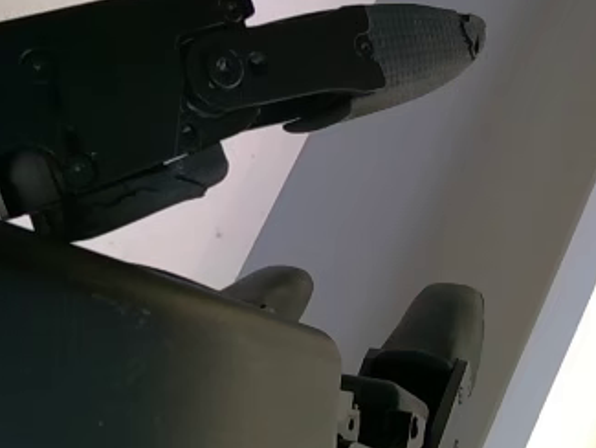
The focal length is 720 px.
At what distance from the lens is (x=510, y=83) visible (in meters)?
0.669

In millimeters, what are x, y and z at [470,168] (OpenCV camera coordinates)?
(158, -52, 664)

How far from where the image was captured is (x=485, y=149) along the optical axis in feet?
2.173

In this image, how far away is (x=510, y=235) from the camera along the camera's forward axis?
0.618m

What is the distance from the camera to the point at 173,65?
85mm

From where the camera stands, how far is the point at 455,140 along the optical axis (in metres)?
0.681

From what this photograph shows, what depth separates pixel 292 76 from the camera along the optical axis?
9.3 cm

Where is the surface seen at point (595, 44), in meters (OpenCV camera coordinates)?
(0.266, -0.160, 0.635)

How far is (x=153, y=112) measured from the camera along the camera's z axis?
0.084 meters

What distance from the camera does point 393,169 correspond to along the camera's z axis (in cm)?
69.5

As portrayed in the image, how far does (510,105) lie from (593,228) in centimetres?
17.7

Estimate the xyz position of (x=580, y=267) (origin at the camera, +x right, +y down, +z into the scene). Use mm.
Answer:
(202, 30, 524)

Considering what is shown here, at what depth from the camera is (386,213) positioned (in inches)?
27.26
